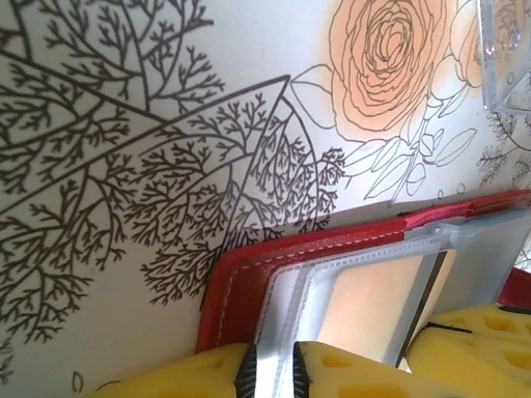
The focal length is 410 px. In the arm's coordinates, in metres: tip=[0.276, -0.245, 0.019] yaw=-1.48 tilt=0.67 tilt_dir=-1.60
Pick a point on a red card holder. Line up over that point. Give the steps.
Red card holder: at (242, 275)
Spot straight below the gripper: (268, 354)
Gap right in the image ~ -0.006 m
Gap up in the image ~ 0.027 m
Image right, in the arm's axes = (cos(yaw), sin(yaw)) = (cos(-1.48), sin(-1.48)) = (0.091, -0.996)
Image up, in the arm's axes = (-sin(yaw), cos(yaw)) = (0.996, 0.091)
Move = gap right * image right + gap up * image up = -0.006 * (0.091, -0.996) + 0.027 * (0.996, 0.091) = (0.026, 0.008) m
New position = tip + move = (0.276, -0.245) + (0.026, 0.008) = (0.302, -0.237) m
Distance to move = sqrt(0.026**2 + 0.008**2) = 0.027 m
Already lined up (within 0.02 m)? 0.027 >= 0.02, so no
